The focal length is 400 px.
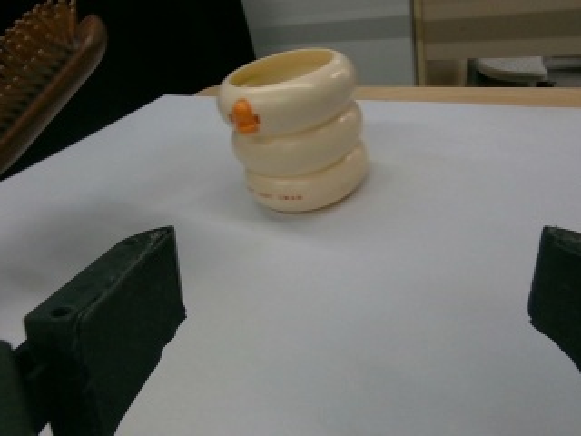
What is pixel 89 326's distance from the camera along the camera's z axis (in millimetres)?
64

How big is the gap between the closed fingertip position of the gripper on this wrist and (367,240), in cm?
15.2

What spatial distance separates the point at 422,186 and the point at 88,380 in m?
0.268

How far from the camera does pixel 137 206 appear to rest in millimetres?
381

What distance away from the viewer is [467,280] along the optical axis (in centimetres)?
21.1

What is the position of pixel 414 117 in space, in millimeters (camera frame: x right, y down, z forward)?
(126, -102, 390)

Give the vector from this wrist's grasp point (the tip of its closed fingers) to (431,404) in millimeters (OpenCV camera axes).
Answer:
(43, 73, 53)

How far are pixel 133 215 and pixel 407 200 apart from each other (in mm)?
242

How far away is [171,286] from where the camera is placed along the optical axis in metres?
0.089

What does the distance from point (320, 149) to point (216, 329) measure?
134 millimetres

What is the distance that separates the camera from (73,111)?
4.474ft

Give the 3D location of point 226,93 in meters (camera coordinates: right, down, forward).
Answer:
(-0.043, -0.084, 0.269)

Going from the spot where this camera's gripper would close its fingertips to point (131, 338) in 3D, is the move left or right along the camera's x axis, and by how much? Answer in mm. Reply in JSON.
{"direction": "left", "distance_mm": 46}

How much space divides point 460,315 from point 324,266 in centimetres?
8.7

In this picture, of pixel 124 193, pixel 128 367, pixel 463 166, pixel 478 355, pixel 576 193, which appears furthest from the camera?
pixel 124 193

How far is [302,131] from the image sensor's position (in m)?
0.263

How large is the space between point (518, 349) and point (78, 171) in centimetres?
49.1

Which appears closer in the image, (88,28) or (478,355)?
(478,355)

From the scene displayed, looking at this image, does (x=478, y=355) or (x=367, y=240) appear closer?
(x=478, y=355)

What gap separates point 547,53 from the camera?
1184 mm

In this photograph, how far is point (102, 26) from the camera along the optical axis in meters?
0.257

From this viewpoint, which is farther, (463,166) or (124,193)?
(124,193)

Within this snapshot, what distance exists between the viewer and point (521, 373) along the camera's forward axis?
0.538 ft

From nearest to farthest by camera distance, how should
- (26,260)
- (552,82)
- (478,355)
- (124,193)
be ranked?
(478,355)
(26,260)
(124,193)
(552,82)

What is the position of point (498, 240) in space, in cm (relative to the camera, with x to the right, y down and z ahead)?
(12.5, 1.4, 22.9)

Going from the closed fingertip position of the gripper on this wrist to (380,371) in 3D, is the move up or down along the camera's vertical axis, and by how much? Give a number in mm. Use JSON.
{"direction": "down", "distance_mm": 66}

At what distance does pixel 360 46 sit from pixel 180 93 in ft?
2.413
